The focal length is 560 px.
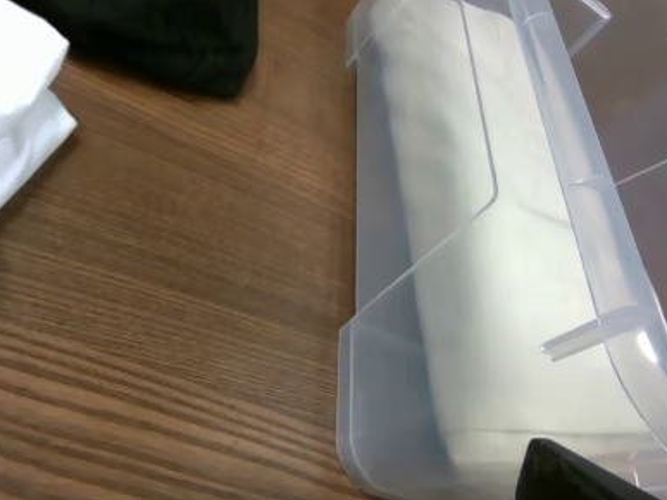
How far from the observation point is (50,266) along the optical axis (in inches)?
7.74

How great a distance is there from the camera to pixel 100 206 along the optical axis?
222 millimetres

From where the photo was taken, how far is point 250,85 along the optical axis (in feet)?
1.047

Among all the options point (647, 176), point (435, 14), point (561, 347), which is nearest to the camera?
point (561, 347)

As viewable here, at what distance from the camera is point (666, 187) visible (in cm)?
44.7

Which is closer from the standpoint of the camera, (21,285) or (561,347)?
(561,347)

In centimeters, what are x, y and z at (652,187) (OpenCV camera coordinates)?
(23.6, -4.7, 45.6)

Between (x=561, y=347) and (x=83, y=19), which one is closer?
(x=561, y=347)

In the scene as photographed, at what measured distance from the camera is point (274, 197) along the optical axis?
28.6 cm

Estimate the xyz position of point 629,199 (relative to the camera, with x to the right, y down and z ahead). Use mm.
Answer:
(225, -39, 466)

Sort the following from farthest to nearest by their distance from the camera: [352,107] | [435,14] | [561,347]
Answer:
[352,107], [435,14], [561,347]

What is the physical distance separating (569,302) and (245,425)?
0.411 feet

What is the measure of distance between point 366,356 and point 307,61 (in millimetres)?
212

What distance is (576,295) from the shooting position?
0.152 meters

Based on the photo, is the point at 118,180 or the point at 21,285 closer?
the point at 21,285

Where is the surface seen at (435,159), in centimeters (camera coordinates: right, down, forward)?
(4.2, -3.8, 24.7)

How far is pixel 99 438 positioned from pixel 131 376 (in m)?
0.025

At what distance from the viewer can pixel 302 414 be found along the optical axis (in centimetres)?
23.3

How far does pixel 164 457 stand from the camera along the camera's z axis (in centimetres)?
18.9

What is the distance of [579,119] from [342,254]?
0.143 m

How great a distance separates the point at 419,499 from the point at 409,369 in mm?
56

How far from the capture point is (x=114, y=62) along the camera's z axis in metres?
0.265
